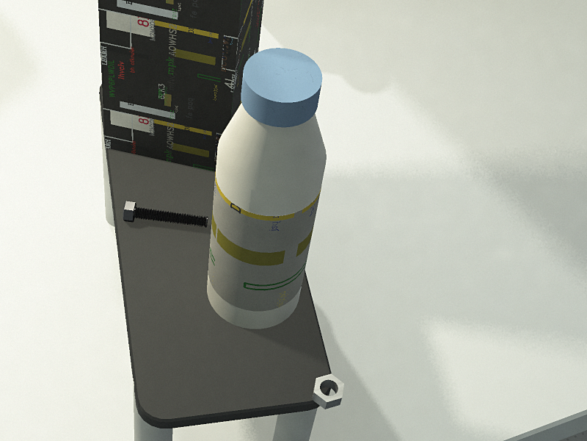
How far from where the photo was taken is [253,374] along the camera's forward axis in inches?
18.23

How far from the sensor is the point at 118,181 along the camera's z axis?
20.72 inches

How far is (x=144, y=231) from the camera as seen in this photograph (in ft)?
1.666

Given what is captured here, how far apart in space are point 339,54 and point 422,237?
176 mm

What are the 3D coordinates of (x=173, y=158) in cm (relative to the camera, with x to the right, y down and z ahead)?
(-6.3, -3.3, 53.5)

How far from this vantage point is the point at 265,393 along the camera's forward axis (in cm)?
45.8

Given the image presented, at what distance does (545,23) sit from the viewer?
80.9 cm

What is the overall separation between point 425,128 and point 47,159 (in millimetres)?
260

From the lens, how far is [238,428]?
0.556 metres

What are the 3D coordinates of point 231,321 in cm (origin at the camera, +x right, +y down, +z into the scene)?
(-2.9, 4.7, 47.8)

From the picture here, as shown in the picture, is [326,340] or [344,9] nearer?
[326,340]

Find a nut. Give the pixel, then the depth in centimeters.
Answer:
(329, 384), 46.1 centimeters

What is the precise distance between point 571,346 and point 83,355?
28.9 cm

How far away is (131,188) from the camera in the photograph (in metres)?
0.524

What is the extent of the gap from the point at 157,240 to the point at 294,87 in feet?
0.504

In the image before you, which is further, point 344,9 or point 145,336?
point 344,9

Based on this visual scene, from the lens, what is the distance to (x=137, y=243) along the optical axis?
503 mm
